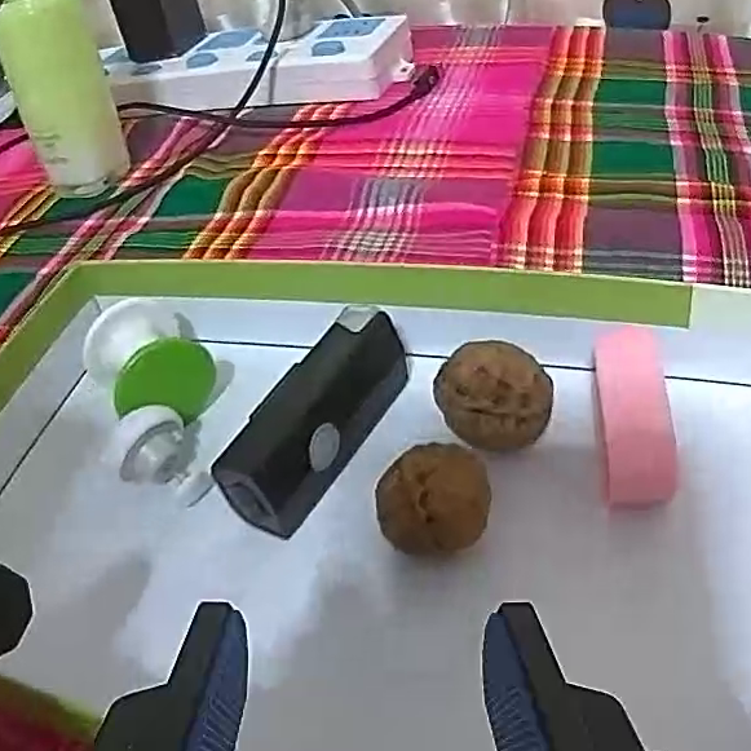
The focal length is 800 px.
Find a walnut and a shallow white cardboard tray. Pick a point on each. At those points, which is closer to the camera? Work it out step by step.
Walnut: pixel (495, 396), depth ≈ 19.8 cm
Shallow white cardboard tray: pixel (719, 612), depth ≈ 16.9 cm
Compare the depths: 16.9 < 19.8
Answer: shallow white cardboard tray
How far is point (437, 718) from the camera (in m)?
0.167
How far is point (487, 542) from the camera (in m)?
0.196
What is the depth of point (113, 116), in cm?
37.3
